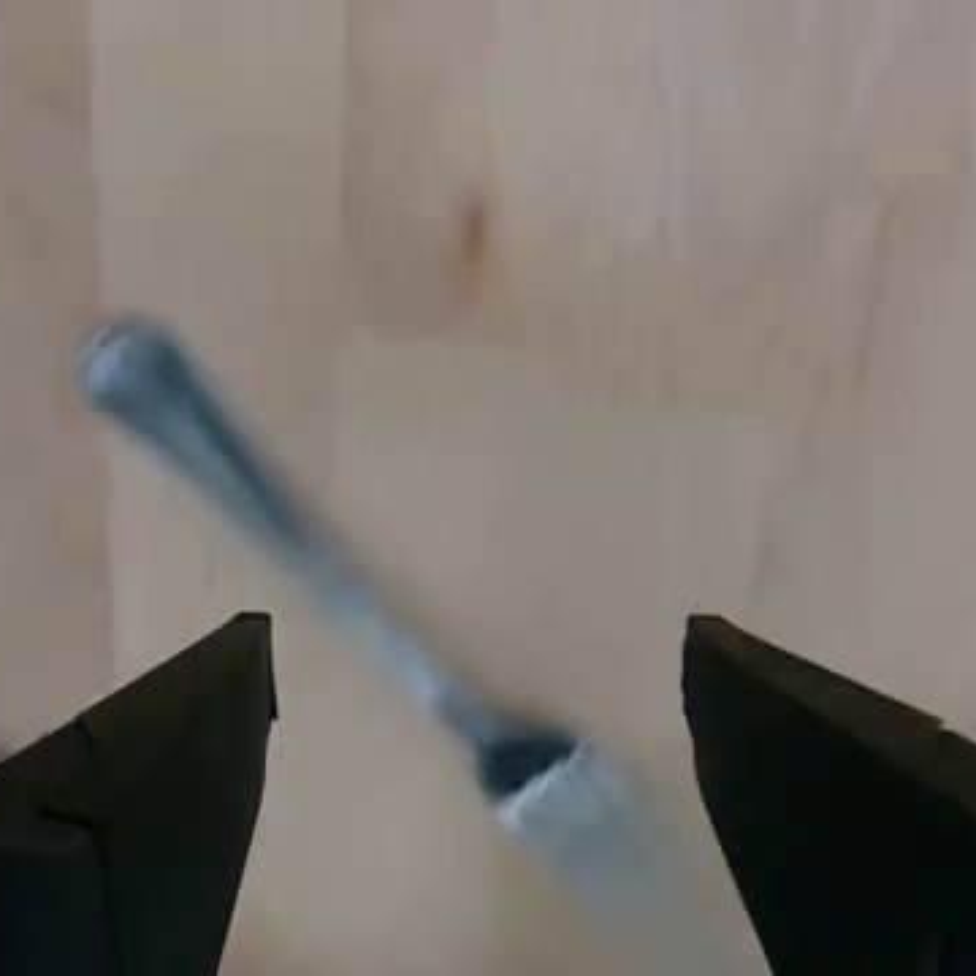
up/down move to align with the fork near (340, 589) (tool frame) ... 28 millimetres down
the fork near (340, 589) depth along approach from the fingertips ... 69 millimetres
